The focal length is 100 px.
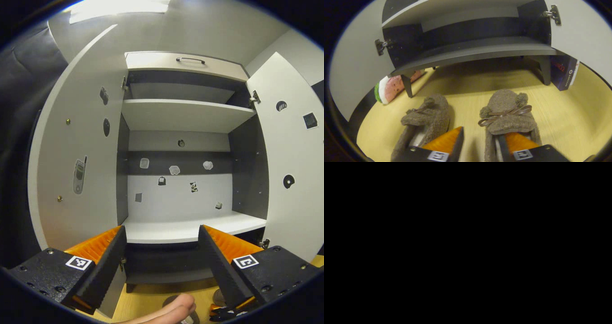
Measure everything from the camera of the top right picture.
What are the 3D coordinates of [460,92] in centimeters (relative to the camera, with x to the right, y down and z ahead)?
(-2.2, 3.8, 28.6)

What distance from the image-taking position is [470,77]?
0.350 meters

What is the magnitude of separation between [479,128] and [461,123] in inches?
1.53

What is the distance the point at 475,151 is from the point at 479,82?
0.725ft

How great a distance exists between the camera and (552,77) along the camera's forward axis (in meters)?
0.223

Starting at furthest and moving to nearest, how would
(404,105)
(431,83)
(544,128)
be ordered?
(431,83) > (404,105) > (544,128)

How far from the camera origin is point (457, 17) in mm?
364

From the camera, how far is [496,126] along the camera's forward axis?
106mm

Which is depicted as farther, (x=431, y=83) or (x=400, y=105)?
(x=431, y=83)

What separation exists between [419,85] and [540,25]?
1.640 ft

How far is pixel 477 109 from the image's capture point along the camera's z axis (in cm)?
21.8

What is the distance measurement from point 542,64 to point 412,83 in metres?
0.515

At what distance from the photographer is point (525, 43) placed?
0.227 meters

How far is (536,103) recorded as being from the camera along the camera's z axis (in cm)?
18.7

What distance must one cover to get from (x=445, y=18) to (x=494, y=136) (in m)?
0.508

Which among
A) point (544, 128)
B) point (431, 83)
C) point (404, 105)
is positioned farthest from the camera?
point (431, 83)

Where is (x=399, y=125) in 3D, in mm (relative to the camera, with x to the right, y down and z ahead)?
(-201, 138, 208)

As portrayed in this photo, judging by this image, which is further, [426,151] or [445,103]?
[445,103]

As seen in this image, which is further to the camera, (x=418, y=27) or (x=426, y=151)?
(x=418, y=27)

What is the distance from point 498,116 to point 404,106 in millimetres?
307

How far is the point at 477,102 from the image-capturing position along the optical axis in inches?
9.37

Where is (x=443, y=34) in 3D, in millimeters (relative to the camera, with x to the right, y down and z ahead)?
(-120, -248, 417)

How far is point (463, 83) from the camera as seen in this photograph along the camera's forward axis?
1.068ft
